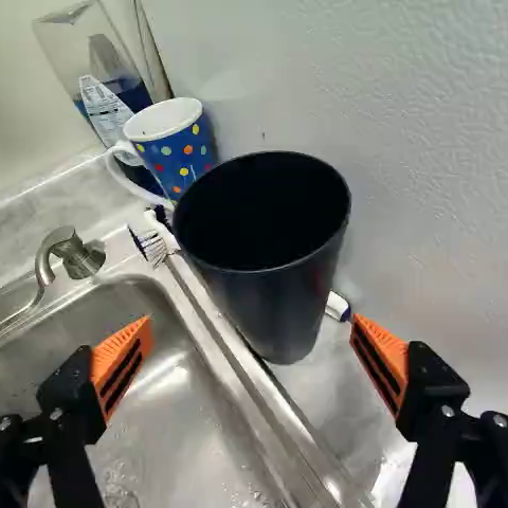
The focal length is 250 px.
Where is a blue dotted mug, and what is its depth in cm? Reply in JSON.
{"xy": [167, 134], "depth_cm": 24.7}
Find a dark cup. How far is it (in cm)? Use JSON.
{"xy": [258, 224], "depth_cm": 18.3}
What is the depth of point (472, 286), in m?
0.127
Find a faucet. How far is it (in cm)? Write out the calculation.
Position in the image: (83, 258)
Edges: (60, 228), (74, 279)
Apparent span = √((74 − 60)² + (279 − 228)²) = 53 px
Actual span ≈ 7.2 cm
Distance = focal length × actual span ÷ apparent span = 250 × 7.2 ÷ 53 = 34.0 cm
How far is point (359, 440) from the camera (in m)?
0.195
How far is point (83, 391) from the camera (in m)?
0.111
